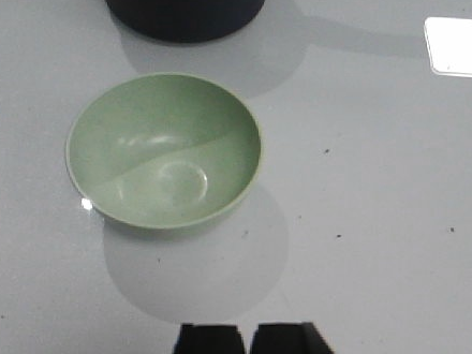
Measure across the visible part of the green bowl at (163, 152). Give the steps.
Real size ~ 13.4 cm
Edges: (67, 151), (261, 151)
Apparent size = 261 - 67 = 194 px
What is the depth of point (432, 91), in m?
0.477
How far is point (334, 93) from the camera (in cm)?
47.0
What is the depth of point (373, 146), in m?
0.443
